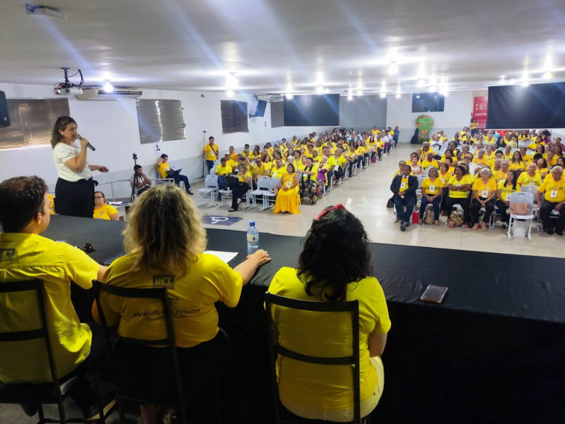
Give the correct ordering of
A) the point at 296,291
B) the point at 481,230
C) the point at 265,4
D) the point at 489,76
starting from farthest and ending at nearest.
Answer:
the point at 489,76
the point at 481,230
the point at 265,4
the point at 296,291

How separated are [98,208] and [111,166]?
4526 millimetres

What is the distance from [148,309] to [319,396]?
759 mm

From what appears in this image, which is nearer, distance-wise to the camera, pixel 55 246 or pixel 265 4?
pixel 55 246

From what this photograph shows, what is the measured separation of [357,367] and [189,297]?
0.70 metres

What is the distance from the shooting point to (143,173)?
30.8 ft

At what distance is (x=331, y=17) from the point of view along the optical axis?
8.49 feet

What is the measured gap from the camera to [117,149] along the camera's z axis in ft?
31.3

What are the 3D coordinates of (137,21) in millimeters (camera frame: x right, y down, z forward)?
(-971, -1281, 2582)

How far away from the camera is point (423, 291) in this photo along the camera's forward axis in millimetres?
1975

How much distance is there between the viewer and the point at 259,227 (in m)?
7.24

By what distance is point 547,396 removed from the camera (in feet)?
5.95

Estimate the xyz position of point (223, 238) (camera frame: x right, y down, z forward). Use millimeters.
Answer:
(-438, 196, 2848)

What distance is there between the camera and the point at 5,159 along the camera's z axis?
23.1 feet

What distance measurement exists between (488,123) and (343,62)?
12.5 ft

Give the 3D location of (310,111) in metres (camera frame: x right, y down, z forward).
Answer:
(0.78, -2.80, 10.70)

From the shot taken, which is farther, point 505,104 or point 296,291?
point 505,104

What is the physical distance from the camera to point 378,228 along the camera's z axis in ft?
22.9

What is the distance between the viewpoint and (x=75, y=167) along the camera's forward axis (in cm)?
301

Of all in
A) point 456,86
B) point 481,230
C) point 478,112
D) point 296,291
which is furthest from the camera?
point 478,112

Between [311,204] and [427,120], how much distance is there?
1555 centimetres

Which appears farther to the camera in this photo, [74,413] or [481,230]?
[481,230]

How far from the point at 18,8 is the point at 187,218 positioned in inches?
67.4
